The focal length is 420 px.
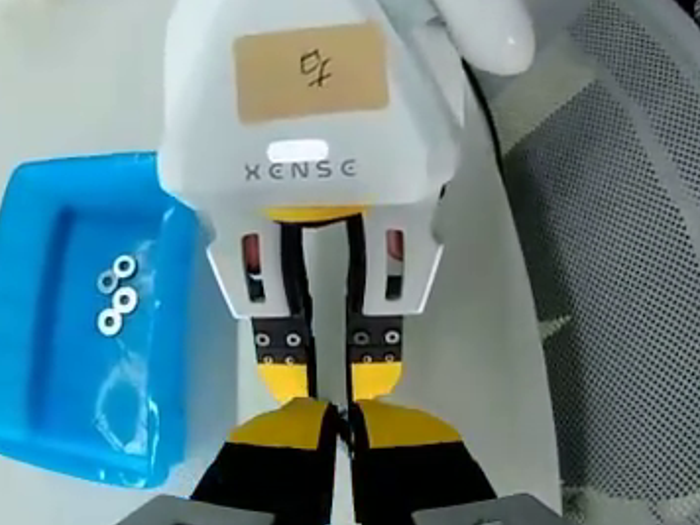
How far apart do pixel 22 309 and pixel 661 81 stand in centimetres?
42.6

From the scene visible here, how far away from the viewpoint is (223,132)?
6.7 centimetres

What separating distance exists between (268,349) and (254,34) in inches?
4.92

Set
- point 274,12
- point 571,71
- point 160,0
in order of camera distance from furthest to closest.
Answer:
point 160,0
point 571,71
point 274,12

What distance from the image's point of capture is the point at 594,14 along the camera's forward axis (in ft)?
0.743

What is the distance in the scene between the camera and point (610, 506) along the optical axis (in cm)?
18.2

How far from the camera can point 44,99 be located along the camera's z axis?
10.70 inches

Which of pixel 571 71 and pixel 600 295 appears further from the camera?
pixel 571 71

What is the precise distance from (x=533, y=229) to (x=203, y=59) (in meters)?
0.280

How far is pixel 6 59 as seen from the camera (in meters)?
0.289

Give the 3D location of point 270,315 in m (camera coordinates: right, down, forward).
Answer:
(-0.030, 0.021, 0.157)

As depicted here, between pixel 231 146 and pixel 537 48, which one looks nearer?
pixel 231 146

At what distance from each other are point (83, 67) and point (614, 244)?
448 mm

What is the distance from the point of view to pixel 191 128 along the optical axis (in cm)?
6.8

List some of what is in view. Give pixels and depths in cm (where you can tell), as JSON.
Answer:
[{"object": "container", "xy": [40, 370], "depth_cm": 19.3}, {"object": "mesh office chair", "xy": [687, 252]}]

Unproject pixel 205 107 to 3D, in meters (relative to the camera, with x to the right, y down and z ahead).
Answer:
(-0.025, -0.027, 0.066)

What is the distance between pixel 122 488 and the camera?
18.0 cm

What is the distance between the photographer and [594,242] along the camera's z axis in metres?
0.246
